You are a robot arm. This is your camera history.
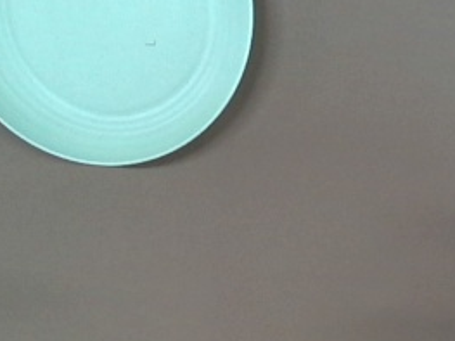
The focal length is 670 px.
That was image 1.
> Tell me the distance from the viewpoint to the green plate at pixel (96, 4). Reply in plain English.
That's 0.543 m.
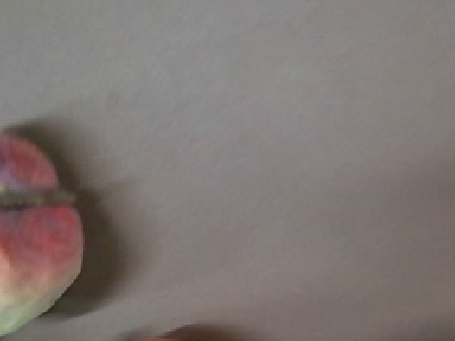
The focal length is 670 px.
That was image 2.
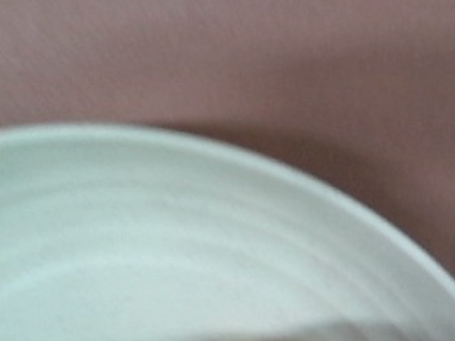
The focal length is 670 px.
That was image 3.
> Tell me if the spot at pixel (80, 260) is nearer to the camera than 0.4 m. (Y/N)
Y.
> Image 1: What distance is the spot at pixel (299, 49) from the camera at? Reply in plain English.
Its depth is about 0.536 m.
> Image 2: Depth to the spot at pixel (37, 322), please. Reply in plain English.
0.291 m, roughly.
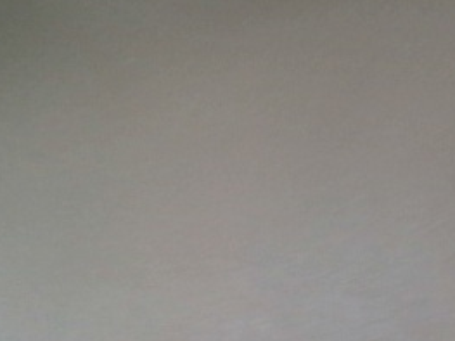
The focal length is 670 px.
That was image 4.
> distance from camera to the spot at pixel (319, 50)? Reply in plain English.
Close to 0.261 m.
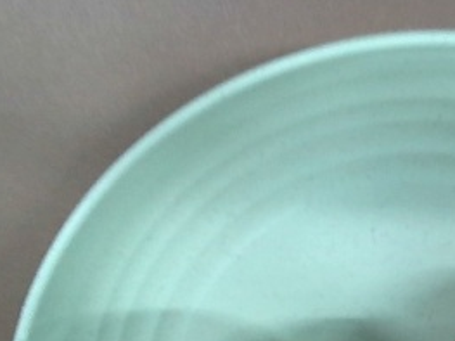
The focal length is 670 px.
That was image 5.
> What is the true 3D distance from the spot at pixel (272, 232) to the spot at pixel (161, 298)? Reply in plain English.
Straight line: 0.036 m.
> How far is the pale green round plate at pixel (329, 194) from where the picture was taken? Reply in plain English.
It's 0.185 m away.
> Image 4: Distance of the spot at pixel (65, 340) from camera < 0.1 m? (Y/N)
N.
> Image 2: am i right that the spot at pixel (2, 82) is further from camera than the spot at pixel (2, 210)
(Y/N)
Y.
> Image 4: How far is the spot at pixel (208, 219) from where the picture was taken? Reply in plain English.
Maybe 0.265 m.
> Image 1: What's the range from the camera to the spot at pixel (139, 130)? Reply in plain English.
About 0.551 m.
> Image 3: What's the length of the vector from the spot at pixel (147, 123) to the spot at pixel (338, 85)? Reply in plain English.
Looks like 0.050 m.
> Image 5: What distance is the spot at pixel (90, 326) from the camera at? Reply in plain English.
The spot at pixel (90, 326) sits about 0.185 m away.
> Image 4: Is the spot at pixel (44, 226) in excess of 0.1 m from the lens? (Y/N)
Y.
